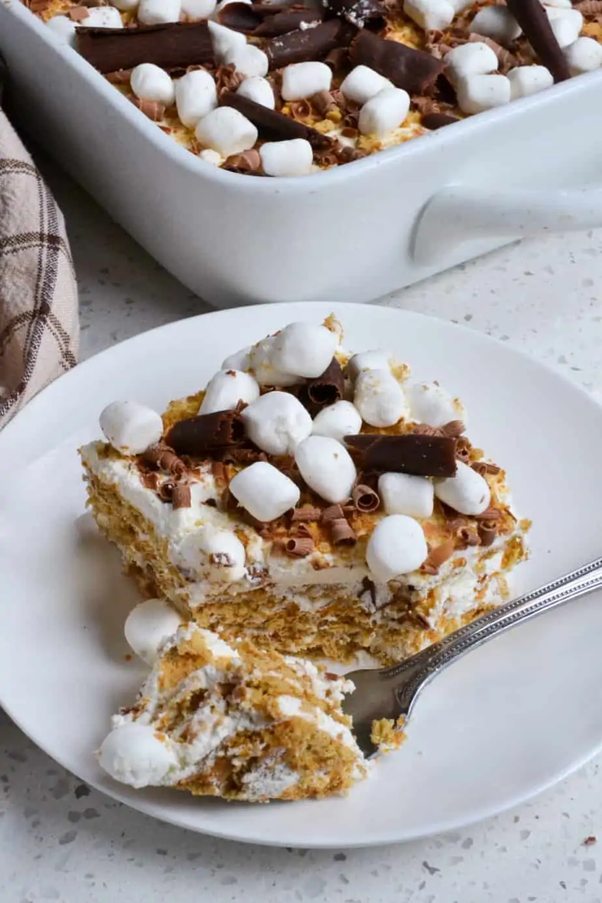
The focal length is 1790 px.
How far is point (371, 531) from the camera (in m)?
0.35
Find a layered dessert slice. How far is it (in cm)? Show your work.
Location: (308, 502)
Edges: (84, 458), (524, 542)
Apparent size = sqrt((524 - 84)^2 + (542 - 458)^2) = 448 px
True size ≈ 9.1 cm
Distance = focal length * true size / apparent size = 1790 * 9.1 / 448 = 36.4 cm
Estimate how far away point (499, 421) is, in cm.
40.5
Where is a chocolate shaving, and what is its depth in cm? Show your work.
Location: (146, 45)
Edges: (76, 47), (211, 45)
Apparent size = sqrt((211 - 76)^2 + (47 - 45)^2) = 135 px
True size ≈ 3.3 cm
Distance = focal length * true size / apparent size = 1790 * 3.3 / 135 = 43.8 cm
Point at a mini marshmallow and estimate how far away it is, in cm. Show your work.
Location: (135, 755)
Edges: (102, 744), (172, 767)
Apparent size = sqrt((172 - 102)^2 + (767 - 744)^2) = 74 px
True size ≈ 1.3 cm
Distance = focal length * true size / apparent size = 1790 * 1.3 / 74 = 31.4 cm
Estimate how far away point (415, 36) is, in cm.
45.8
